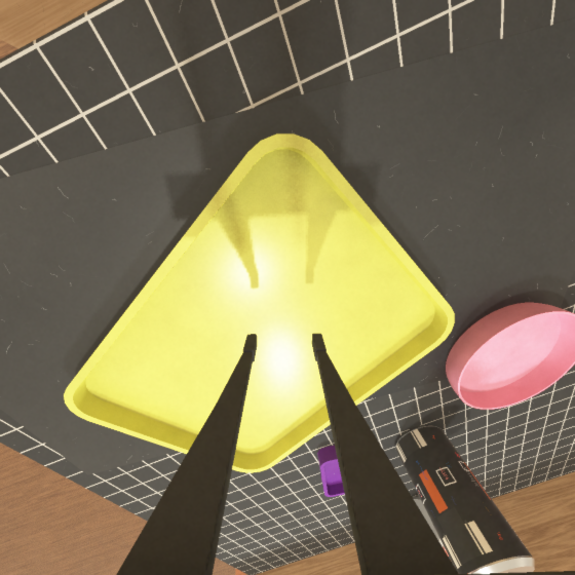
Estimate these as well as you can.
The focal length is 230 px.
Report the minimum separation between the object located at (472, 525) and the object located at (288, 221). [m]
0.123
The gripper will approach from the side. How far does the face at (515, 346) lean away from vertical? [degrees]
90
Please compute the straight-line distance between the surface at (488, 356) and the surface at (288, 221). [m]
0.261
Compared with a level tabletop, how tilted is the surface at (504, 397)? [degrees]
85
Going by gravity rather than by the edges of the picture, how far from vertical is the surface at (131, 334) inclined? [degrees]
90
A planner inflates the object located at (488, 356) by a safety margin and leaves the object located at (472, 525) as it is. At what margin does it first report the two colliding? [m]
0.061
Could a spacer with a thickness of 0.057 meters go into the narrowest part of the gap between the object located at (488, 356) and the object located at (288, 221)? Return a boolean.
false
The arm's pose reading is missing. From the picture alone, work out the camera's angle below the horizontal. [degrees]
62
